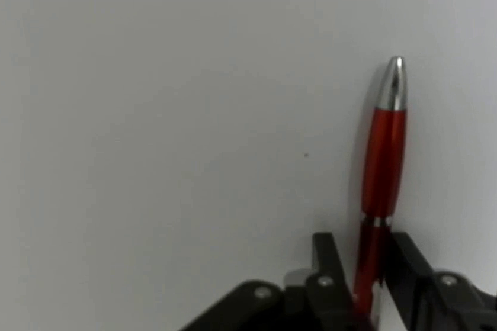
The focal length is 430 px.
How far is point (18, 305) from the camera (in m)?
0.214
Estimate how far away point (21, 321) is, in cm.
21.9
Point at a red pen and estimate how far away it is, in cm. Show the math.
Position in the image: (384, 160)
Edges: (362, 183), (399, 188)
Apparent span = sqrt((399 - 362)^2 + (188 - 183)^2) = 37 px
Real span ≈ 1.3 cm
Distance from the camera = focal length * real span / apparent span = 430 * 1.3 / 37 = 15.1 cm
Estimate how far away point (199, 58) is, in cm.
14.7
